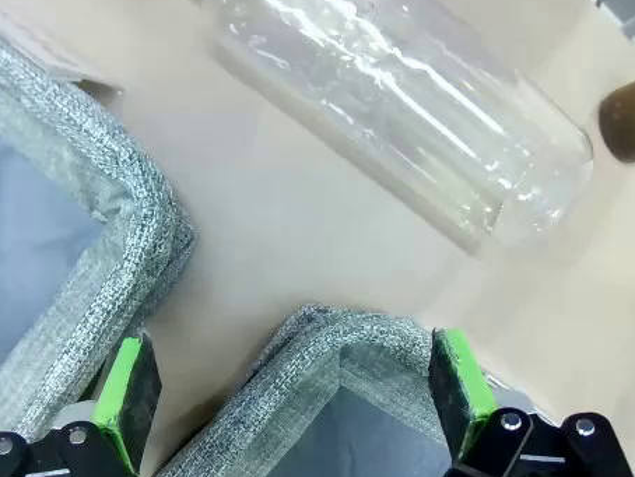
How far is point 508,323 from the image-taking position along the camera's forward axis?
0.924ft

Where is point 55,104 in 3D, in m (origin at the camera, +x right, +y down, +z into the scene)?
(-0.085, -0.043, 0.145)

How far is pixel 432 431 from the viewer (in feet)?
0.834

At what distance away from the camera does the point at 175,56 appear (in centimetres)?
25.3

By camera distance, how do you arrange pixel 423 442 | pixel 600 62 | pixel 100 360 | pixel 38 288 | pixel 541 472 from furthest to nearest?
pixel 600 62 → pixel 423 442 → pixel 38 288 → pixel 100 360 → pixel 541 472

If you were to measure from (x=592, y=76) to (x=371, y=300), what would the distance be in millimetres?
232

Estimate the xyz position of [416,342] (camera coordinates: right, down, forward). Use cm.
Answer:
(3.7, 3.9, 18.3)

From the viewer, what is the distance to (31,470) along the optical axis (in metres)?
0.083

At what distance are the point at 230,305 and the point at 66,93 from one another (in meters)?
0.135

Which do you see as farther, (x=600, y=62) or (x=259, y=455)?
(x=600, y=62)

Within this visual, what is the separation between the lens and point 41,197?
221mm

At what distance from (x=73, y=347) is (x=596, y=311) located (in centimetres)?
30.4

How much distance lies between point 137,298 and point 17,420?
2.36 inches

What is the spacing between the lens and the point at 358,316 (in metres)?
0.184

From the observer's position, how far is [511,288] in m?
0.284

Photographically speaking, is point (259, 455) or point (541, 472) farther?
point (259, 455)

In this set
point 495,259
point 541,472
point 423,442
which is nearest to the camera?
point 541,472

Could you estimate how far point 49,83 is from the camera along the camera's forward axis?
14.7 cm

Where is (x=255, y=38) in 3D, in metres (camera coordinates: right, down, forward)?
(-0.033, -0.109, 0.259)

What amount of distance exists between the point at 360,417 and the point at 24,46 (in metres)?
0.263

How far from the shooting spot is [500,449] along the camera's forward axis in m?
0.092

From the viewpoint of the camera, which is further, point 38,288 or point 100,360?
point 38,288

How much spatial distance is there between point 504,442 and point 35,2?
304 millimetres
